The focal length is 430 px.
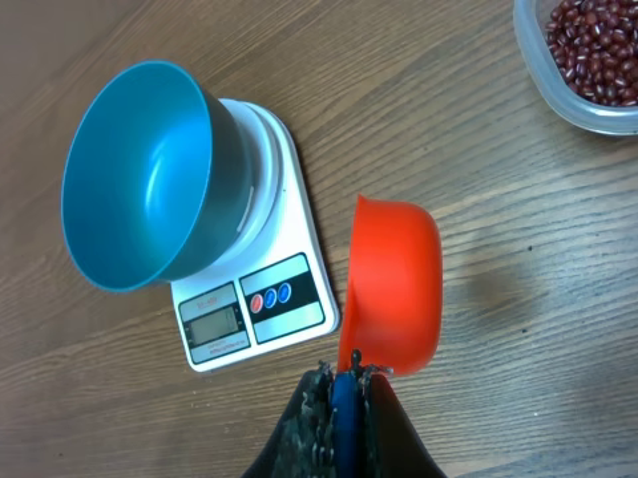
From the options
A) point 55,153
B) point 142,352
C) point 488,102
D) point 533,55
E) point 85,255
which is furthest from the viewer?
point 55,153

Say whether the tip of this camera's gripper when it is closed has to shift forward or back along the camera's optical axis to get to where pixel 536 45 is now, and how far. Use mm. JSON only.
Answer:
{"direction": "forward", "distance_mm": 108}

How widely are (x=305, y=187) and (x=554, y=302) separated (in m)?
0.198

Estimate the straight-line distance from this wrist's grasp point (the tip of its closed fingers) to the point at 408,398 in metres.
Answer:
0.216

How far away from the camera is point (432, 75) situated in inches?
12.24

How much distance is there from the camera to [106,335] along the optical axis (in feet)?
1.569

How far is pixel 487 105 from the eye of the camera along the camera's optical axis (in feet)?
0.937

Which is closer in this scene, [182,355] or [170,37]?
[182,355]

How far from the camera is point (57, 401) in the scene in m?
0.512

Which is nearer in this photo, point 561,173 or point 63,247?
point 561,173

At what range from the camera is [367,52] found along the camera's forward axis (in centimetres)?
34.5

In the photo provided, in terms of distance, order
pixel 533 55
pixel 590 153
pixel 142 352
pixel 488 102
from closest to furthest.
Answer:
pixel 533 55, pixel 590 153, pixel 488 102, pixel 142 352

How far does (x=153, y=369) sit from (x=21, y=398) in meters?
0.240

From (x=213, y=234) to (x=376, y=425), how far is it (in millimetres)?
246

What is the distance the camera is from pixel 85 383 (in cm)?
48.8

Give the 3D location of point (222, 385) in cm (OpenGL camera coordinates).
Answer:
(-8.2, -12.7, -38.2)

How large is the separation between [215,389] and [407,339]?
303mm

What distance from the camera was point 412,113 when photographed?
0.316 m

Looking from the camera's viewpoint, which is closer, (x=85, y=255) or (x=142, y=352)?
(x=85, y=255)

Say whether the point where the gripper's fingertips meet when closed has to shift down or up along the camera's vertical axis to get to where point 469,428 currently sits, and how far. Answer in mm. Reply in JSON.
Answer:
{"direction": "down", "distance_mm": 86}

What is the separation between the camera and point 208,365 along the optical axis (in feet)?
1.226

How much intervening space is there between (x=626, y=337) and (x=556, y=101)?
0.138 m

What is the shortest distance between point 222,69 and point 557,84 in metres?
0.333

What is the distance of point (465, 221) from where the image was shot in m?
0.284

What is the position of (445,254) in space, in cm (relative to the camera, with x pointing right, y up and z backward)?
(8.7, -1.0, -28.9)

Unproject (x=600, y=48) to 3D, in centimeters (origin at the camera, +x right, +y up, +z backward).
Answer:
(15.1, 10.3, -21.7)

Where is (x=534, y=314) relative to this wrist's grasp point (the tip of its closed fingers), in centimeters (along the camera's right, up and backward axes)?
(12.4, -1.2, -15.8)
